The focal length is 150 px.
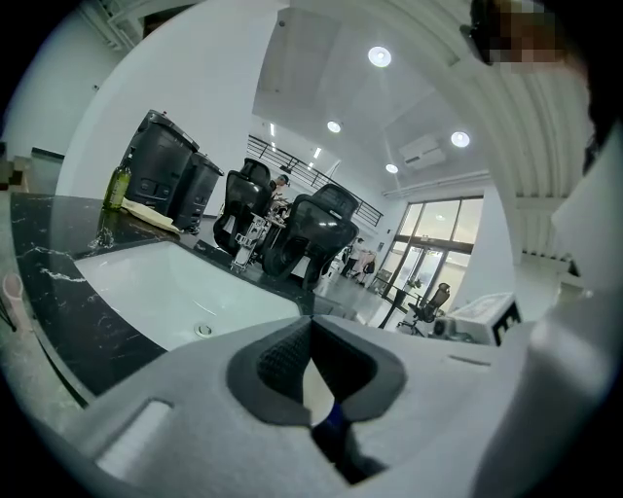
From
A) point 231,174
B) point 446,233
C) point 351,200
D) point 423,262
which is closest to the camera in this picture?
point 351,200

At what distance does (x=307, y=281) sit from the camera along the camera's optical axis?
3.551 feet

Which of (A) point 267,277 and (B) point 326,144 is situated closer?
(A) point 267,277

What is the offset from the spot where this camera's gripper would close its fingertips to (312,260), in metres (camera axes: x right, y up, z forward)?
(-0.004, -0.036, 0.967)

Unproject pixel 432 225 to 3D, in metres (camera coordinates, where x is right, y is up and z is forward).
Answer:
(4.317, 0.828, 4.386)

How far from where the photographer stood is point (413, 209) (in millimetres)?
5463

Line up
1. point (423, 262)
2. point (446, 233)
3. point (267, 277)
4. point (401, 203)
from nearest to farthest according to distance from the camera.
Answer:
point (267, 277) → point (446, 233) → point (423, 262) → point (401, 203)

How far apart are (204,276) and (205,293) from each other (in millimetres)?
48

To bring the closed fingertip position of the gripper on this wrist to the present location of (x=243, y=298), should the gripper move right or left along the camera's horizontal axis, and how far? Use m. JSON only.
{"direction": "left", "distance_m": 0.202}

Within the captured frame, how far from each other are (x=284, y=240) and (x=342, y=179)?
5432 mm

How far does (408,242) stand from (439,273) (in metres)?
1.772

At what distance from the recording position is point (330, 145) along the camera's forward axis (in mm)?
4746

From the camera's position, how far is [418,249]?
4.708 metres

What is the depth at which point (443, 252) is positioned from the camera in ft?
12.307

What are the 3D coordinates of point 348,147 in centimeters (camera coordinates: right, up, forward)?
(131.7, 374.4, 474.1)

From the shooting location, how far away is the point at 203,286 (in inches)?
14.08

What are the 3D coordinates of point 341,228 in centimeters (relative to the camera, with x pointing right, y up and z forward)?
(19.4, 13.6, 97.2)

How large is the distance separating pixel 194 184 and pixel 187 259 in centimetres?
153.3

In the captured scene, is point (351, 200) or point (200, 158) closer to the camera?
point (351, 200)

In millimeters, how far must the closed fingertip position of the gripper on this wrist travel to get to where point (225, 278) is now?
376

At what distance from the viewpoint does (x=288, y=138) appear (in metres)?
4.823

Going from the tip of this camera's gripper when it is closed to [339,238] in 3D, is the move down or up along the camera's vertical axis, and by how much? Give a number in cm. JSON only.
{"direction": "up", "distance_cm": 11.9}

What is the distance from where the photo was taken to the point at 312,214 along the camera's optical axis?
93.2cm

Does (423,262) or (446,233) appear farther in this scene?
(423,262)

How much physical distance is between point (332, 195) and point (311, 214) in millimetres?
192

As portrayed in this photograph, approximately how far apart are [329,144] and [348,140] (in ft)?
2.260

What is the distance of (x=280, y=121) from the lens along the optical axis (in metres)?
4.190
